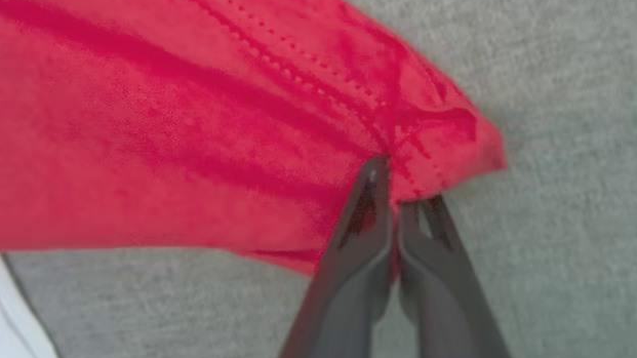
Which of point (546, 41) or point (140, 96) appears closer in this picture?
point (546, 41)

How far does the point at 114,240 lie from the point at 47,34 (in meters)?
0.046

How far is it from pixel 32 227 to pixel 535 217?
0.109m

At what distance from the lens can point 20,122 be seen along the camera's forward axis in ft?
0.381

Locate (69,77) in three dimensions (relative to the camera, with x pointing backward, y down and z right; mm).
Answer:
(-110, -22, -52)

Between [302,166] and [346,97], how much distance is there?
1.6cm

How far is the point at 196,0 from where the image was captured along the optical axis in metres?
0.097

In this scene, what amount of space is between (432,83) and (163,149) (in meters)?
0.056

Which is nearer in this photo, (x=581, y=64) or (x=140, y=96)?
(x=581, y=64)

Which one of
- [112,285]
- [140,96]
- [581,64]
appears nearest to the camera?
[581,64]

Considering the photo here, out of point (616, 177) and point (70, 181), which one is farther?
point (70, 181)

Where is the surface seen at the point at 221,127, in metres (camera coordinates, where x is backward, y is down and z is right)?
(-0.103, -0.010, -0.019)

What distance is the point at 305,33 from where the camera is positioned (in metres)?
0.093

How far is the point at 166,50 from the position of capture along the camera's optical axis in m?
0.102

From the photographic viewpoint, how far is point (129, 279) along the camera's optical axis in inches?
4.94

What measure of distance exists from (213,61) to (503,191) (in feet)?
0.200

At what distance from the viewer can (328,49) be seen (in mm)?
92

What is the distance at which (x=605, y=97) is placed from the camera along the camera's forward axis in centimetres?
8.4

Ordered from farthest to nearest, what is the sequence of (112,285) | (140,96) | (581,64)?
(112,285)
(140,96)
(581,64)

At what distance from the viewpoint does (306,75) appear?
0.308 feet

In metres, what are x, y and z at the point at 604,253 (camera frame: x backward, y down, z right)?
(-0.091, 0.014, 0.053)

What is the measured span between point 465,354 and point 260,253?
5.5 centimetres

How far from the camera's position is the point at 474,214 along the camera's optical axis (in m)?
0.096
